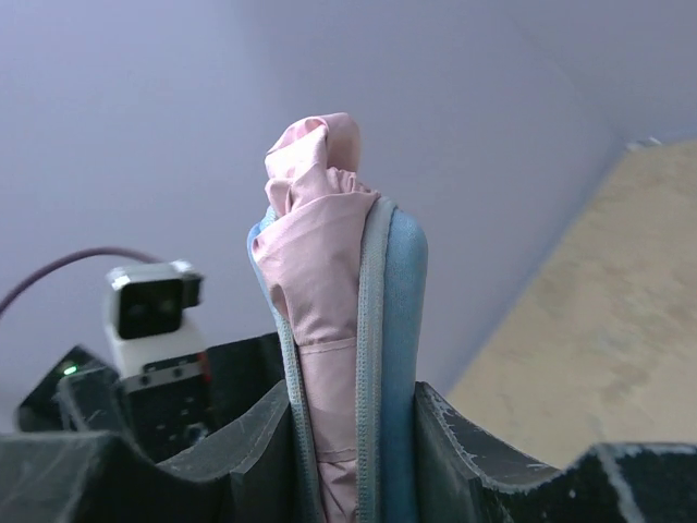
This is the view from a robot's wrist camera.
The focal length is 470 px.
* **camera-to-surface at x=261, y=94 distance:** 71 cm
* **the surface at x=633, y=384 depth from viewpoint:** 50 cm
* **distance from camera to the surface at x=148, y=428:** 28 cm
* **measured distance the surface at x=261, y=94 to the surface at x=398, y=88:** 21 cm
